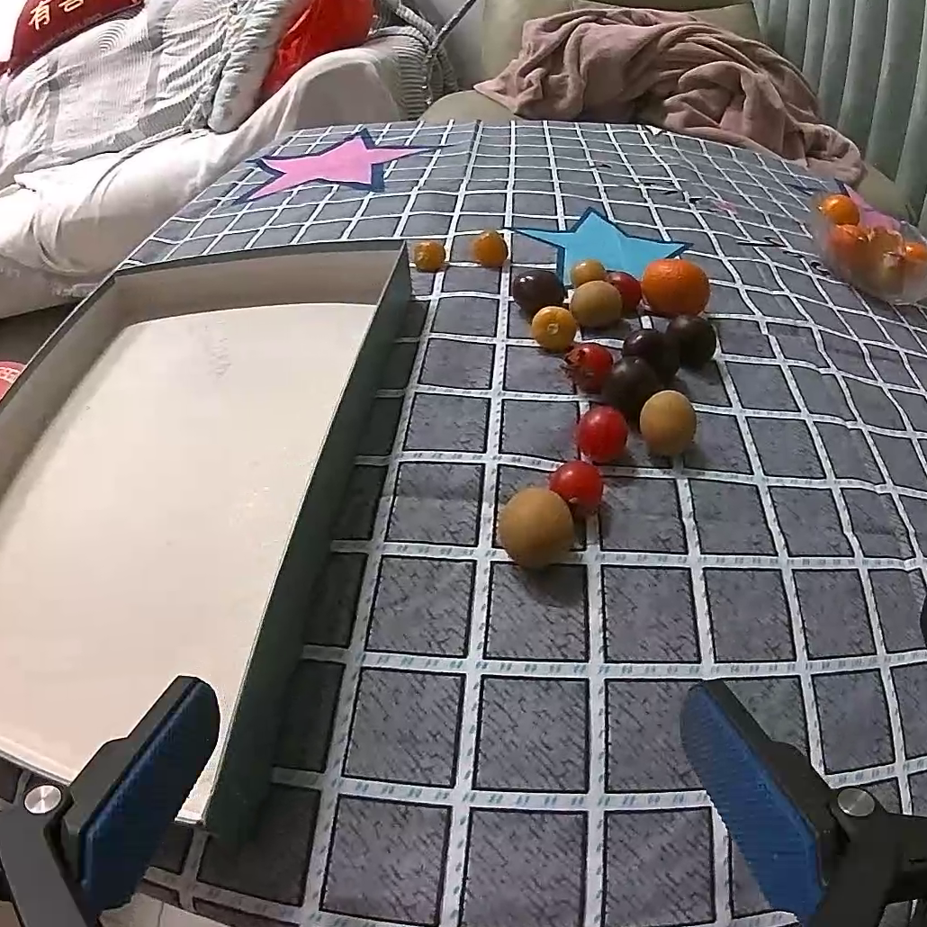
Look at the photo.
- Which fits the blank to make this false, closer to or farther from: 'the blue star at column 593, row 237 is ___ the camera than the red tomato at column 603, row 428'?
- closer to
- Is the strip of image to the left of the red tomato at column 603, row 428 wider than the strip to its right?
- yes
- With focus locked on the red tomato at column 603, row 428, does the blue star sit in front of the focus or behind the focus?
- behind the focus
